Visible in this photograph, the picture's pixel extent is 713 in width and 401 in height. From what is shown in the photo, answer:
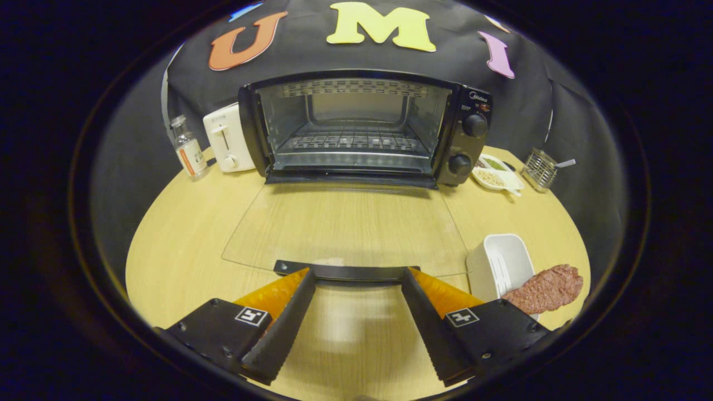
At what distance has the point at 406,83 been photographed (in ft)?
0.529

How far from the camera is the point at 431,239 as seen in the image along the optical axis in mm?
199

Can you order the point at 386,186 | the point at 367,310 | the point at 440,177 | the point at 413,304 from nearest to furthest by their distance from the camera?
the point at 413,304 < the point at 367,310 < the point at 440,177 < the point at 386,186

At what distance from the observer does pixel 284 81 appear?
15.0 cm

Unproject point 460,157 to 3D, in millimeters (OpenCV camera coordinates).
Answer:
(137, -72, 214)

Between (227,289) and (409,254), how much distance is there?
8.23 inches

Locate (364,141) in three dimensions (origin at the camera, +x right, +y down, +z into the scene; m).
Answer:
(0.004, -0.125, 0.301)

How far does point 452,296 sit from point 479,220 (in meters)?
0.184

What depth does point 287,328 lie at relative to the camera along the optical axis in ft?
0.223

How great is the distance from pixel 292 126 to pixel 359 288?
313mm

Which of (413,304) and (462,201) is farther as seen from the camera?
(462,201)

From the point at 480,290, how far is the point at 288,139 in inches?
14.24

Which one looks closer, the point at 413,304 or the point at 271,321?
the point at 271,321

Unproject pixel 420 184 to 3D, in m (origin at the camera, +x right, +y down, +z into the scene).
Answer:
(0.087, -0.031, 0.251)

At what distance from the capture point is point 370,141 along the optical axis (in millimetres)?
301

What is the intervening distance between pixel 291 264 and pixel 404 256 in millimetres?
118

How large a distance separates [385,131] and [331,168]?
0.626ft

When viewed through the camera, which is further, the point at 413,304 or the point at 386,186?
the point at 386,186

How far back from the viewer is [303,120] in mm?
335

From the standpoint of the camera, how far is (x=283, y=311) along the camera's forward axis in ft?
0.253

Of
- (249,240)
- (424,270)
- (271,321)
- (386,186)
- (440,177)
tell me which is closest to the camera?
(271,321)

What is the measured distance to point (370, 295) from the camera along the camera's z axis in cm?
14.5

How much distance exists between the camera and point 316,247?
0.617ft
